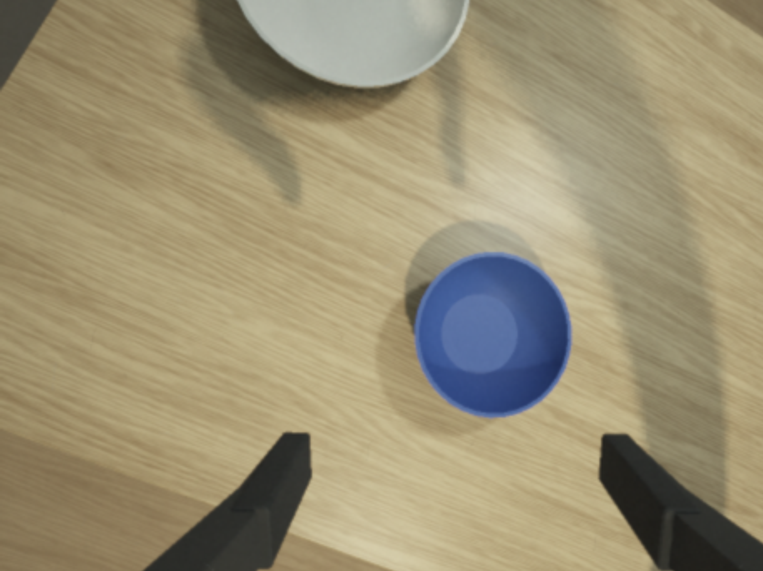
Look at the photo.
Input: How far does the hand have to reach forward to get level with the surface at (471, 418)? Roughly is fine.
Output: 18 centimeters
Input: What planar move lines the claw up with the bowl near (358, 29), no forward motion? Roughly is fine.
Output: 6 centimeters to the left and 22 centimeters up
Input: In this picture, how far from the camera is the bowl near (358, 29)? Roughly is fine.
Output: 34 centimeters
Input: sideways + vertical offset from gripper axis to the surface at (221, 221)
Roughly is fine.
Output: 15 centimeters to the left and 8 centimeters up
Input: What's the approach distance from the fingertips to the bowl near (493, 334)? Roughly is fine.
Output: 20 centimeters
Input: Where is the bowl near (493, 334) left-right relative to the gripper fingers, and how far? Roughly is fine.
Output: 4 centimeters to the right
Input: Wrist camera view: which way, up or down, to aim the gripper at the surface at (311, 207)?
Output: Up
Input: How far does the hand need to go straight ahead to be even with the surface at (311, 207)? Roughly is fine.
Output: 20 centimeters
